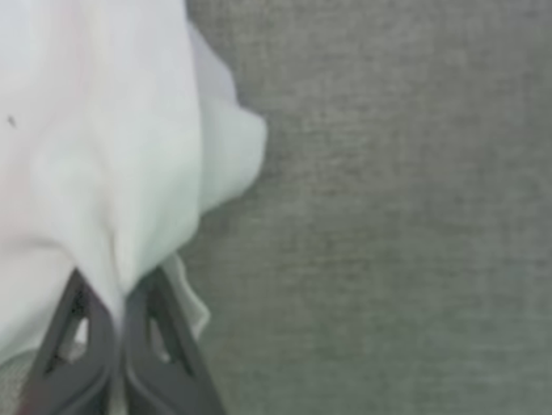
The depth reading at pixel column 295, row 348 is 126 mm.
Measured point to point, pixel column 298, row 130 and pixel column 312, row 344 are 42 mm apart.
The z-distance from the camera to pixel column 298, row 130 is 132 mm.
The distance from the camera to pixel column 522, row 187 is 133 mm.
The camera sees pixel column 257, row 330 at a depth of 126 mm.
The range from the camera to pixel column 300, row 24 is 135 mm.
